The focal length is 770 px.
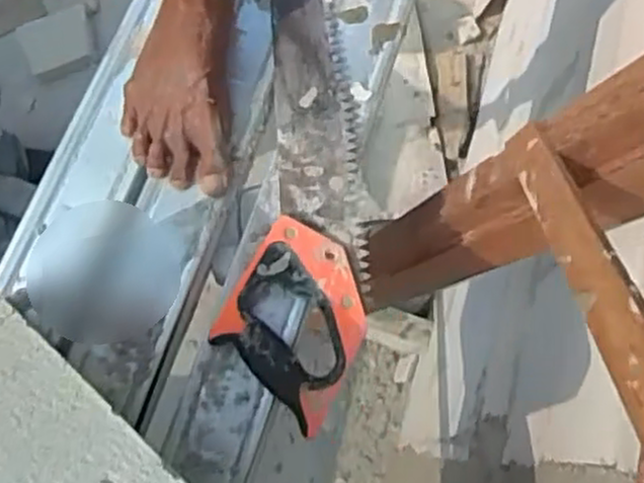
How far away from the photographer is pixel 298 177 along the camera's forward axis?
68.2 cm

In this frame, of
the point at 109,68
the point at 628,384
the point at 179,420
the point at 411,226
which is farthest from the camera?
the point at 411,226

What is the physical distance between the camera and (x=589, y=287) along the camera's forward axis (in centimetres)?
44.8

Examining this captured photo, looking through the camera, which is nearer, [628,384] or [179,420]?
[628,384]

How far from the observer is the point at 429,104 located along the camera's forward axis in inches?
104.52

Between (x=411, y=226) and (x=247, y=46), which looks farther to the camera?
(x=411, y=226)

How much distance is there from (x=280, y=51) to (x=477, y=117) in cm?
203.8

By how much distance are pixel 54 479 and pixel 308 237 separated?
11.82 inches

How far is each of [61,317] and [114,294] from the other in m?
0.047

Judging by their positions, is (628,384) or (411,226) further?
(411,226)

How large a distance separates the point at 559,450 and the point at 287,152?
44.9 cm

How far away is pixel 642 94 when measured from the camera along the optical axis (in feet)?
1.578

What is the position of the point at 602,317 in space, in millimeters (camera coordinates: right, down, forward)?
(149, 39, 423)

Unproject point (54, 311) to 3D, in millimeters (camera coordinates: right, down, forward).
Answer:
(-223, 56, 645)

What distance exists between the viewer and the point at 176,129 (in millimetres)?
677

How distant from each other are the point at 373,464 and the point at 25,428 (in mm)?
2044

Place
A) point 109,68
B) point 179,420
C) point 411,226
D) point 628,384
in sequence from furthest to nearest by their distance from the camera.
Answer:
point 411,226, point 109,68, point 179,420, point 628,384

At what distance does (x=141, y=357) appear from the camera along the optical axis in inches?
25.61

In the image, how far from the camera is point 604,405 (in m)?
0.758

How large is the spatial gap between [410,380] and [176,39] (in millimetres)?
1855

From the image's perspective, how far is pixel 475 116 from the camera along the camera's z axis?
2658mm

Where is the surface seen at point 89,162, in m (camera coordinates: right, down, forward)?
(-0.212, -0.073, 0.694)

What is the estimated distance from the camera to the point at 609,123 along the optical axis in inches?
20.11
